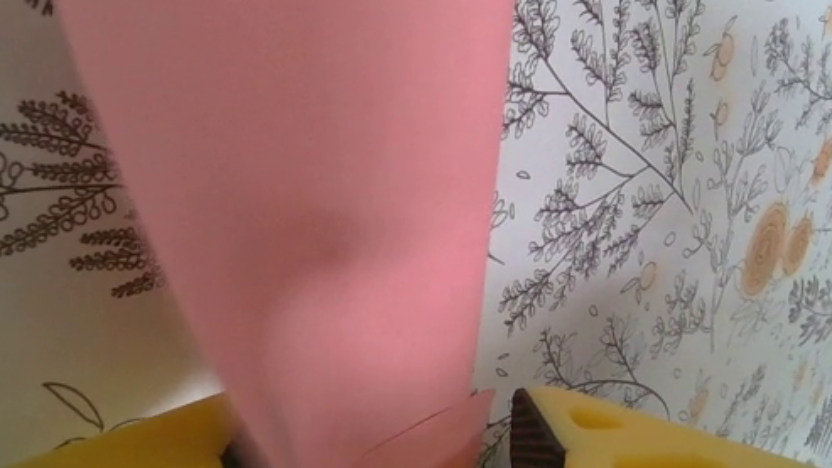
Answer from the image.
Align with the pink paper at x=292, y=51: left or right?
For the pink paper at x=292, y=51, it's left.
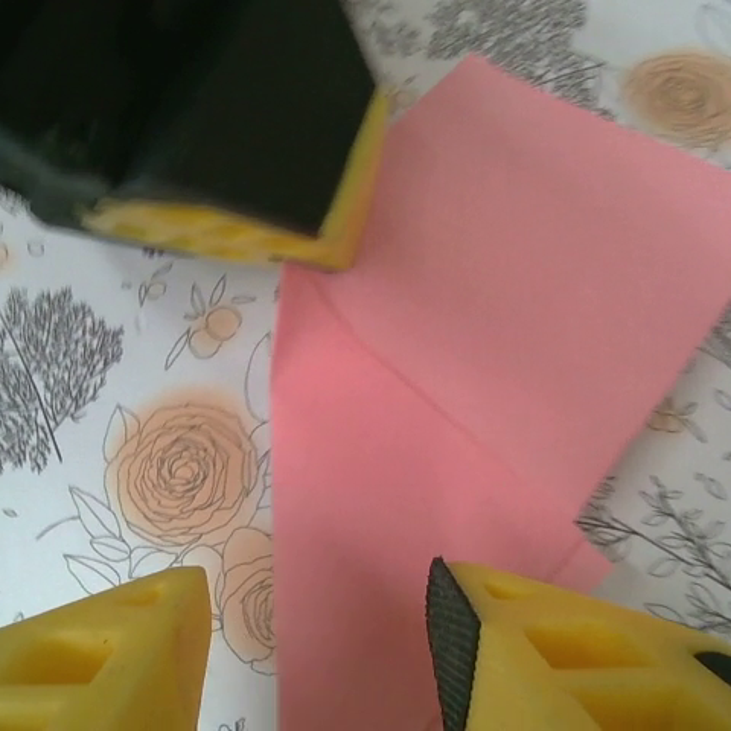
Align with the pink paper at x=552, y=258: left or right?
For the pink paper at x=552, y=258, it's right.
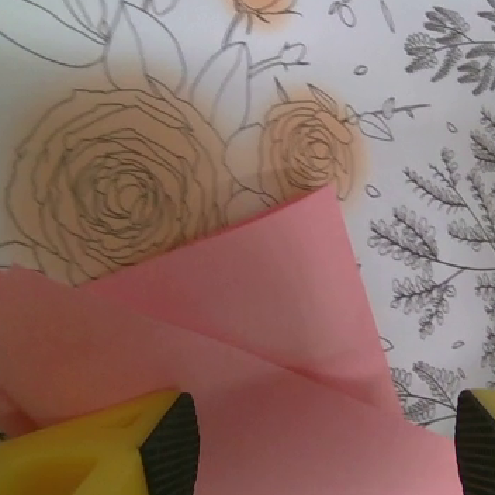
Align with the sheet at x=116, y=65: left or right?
For the sheet at x=116, y=65, it's left.
